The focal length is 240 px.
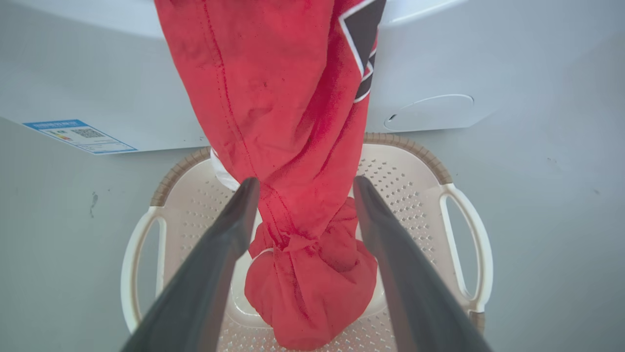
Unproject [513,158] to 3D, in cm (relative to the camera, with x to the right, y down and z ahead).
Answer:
(36.0, -1.6, 41.5)

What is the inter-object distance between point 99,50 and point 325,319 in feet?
1.025

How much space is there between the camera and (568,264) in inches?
14.05

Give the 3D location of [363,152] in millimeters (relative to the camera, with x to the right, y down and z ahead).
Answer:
(59, -17, 267)

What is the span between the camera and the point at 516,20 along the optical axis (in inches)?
6.88

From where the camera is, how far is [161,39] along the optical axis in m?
0.172

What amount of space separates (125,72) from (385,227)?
24.1 cm

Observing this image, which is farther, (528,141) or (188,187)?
(528,141)

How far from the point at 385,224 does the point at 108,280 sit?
0.421 m

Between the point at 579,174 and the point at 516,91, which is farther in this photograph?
the point at 579,174

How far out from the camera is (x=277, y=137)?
175 mm

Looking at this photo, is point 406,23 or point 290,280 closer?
point 406,23

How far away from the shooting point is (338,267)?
0.905 feet

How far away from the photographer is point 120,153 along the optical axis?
367 mm

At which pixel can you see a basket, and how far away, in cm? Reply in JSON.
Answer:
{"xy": [405, 181], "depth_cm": 28.7}

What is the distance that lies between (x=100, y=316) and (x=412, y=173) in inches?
17.84

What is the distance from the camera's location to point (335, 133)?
17.7 centimetres

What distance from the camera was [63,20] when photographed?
14.9cm
